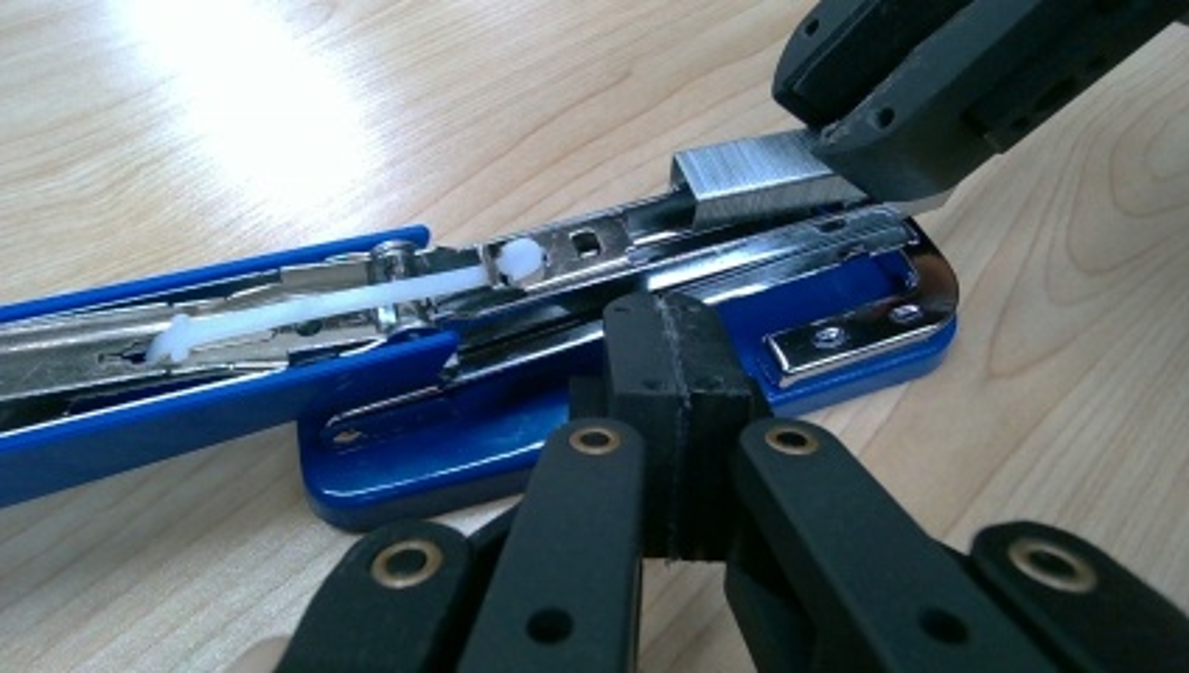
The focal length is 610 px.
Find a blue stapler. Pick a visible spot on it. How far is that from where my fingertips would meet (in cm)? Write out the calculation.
Where the fingertips would meet: at (646, 377), depth ≈ 11.4 cm
Blue stapler: at (419, 382), depth ≈ 9.8 cm
Ahead = object depth - fingertip depth = 9.8 - 11.4 = -1.6 cm
Right of the fingertips ≈ -3.8 cm
Down from the fingertips ≈ 0.0 cm
Straight-line distance = √(ahead² + right² + down²) = √((-1.6)² + (-3.8)² + 0.0²) = 4.1 cm
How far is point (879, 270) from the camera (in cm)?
12.4
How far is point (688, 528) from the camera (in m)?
0.068
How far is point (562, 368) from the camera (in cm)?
10.8
